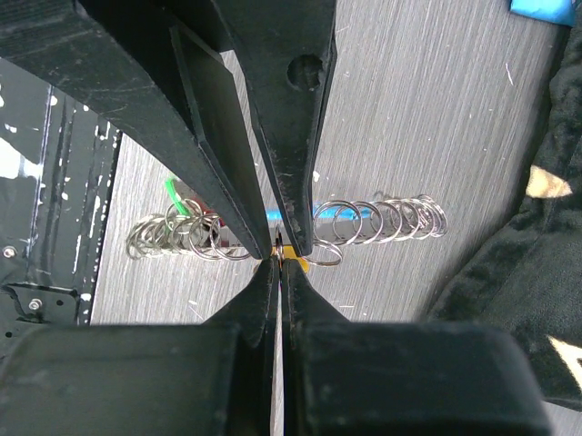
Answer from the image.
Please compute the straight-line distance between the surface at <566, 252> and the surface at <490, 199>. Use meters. 0.109 metres
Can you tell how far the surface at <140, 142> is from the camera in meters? About 0.086 metres.
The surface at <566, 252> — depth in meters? I'd say 0.319 metres.
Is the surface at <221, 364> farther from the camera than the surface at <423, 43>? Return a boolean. false
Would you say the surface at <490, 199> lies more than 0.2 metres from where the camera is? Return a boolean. true
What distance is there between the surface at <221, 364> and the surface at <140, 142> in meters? My estimate is 0.068 metres.
